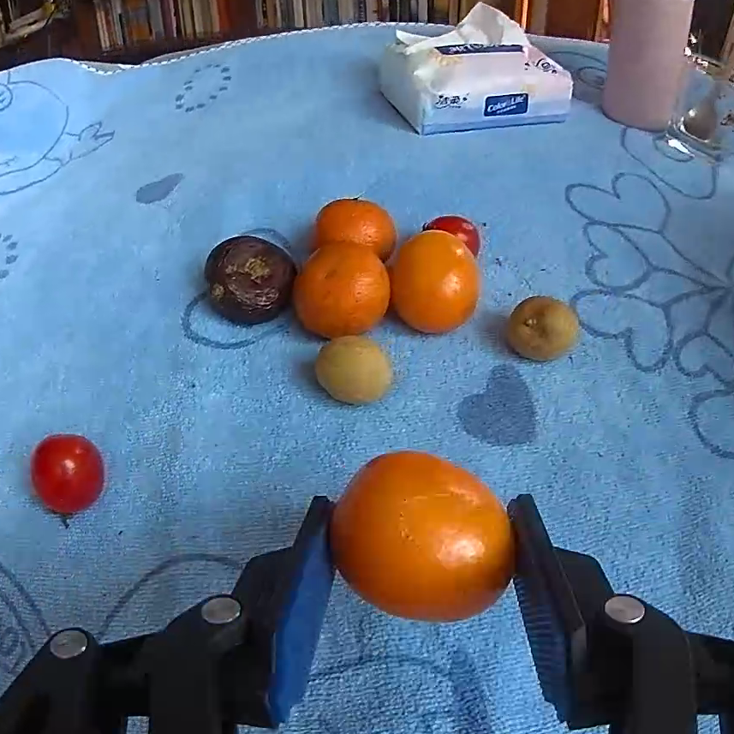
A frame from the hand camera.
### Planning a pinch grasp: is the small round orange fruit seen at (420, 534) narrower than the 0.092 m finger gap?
yes

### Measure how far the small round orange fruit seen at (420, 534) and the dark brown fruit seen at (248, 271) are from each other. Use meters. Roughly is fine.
0.16 m

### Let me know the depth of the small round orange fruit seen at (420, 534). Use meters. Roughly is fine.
0.10 m

